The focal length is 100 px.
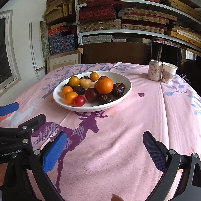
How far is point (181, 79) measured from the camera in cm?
36.3

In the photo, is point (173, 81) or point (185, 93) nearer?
point (185, 93)

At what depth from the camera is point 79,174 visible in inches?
4.82

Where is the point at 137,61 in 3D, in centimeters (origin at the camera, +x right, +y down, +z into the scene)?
(44.4, -47.6, 102.4)

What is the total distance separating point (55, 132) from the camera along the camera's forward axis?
0.199 meters

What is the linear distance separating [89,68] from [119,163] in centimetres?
52.2

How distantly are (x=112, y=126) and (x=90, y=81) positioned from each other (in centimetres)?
18.8

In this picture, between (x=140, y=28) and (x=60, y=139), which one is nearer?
(x=60, y=139)

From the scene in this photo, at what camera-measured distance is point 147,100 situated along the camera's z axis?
263 millimetres

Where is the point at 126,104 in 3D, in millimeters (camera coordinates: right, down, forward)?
(71, 11, 258)

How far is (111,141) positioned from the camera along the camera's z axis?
0.171 m

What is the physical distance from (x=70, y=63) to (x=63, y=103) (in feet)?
3.711

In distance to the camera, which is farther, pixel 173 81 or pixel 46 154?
pixel 173 81

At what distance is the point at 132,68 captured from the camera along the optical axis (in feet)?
1.638

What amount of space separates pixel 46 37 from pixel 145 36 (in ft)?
4.964

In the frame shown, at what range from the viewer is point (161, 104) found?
9.47 inches

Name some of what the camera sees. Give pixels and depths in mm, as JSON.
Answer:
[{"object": "can", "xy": [154, 70], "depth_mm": 351}]

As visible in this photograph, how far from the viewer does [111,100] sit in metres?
0.232
